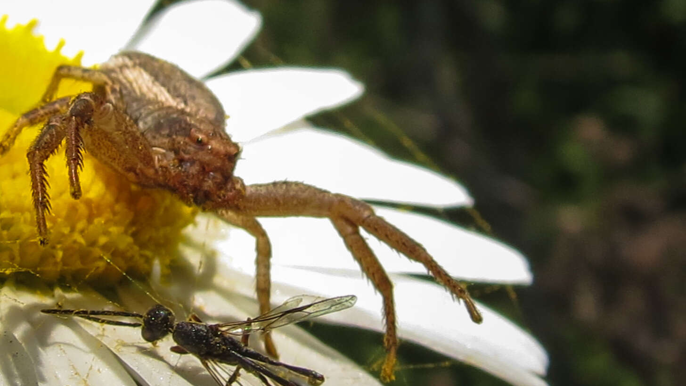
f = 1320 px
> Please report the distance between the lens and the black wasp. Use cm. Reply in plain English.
About 3.9 centimetres from the camera.
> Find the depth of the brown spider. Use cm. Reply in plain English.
Close to 4.4 centimetres.
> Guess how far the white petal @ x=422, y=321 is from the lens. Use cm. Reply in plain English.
Maybe 4.4 centimetres.
